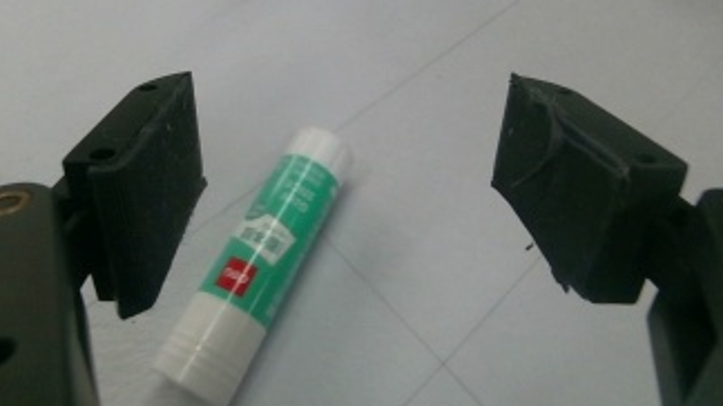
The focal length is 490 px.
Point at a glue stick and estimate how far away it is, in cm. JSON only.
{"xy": [206, 353], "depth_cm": 13.8}
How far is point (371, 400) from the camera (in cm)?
15.3
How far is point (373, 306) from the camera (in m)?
0.169
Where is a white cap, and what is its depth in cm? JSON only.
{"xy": [317, 146], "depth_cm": 17.5}
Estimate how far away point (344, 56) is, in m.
0.233
